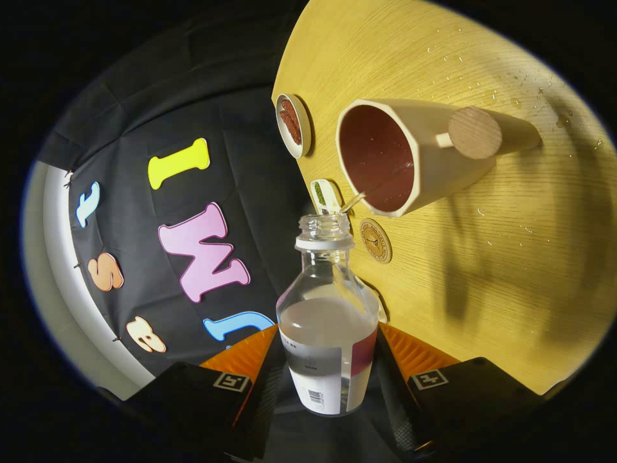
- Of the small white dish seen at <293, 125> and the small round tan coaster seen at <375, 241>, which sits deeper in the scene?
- The small white dish is more distant.
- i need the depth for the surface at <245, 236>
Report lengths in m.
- It's 0.748 m away.
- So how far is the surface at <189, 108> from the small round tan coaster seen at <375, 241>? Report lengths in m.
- 1.062 m
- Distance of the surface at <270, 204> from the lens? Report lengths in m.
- 0.764 m, roughly.
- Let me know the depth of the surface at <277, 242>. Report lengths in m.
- That's 0.763 m.
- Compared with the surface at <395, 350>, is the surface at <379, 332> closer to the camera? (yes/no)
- No.
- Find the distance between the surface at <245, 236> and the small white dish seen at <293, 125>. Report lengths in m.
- Around 0.462 m.
